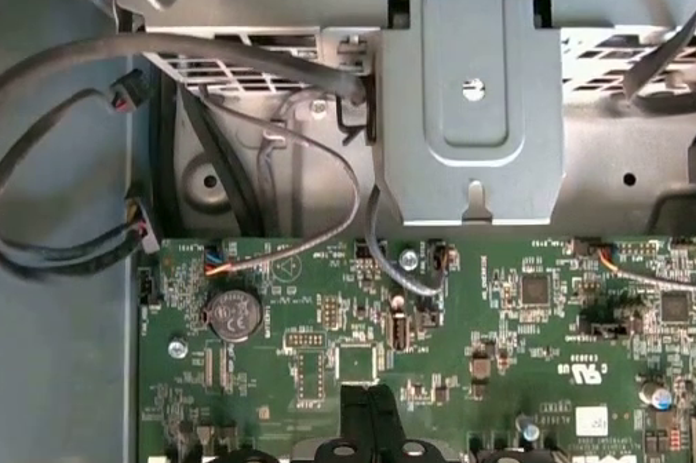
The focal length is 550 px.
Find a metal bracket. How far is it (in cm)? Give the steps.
Location: (469, 109)
Endpoints: (378, 70), (560, 70)
Size in the image = 560 - 378 = 182 px
Actual size ≈ 4.9 cm
Distance from the camera = focal length · actual size / size in the image = 550 · 4.9 / 182 = 14.8 cm
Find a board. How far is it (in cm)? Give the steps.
Location: (534, 334)
Endpoints: (454, 450), (459, 240)
Size in the image = √((459 - 454)² + (450 - 240)²) = 210 px
Actual size ≈ 8.5 cm
Distance from the camera = focal length · actual size / size in the image = 550 · 8.5 / 210 = 22.3 cm
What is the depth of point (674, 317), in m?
0.22
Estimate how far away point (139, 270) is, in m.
0.21
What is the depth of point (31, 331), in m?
0.15
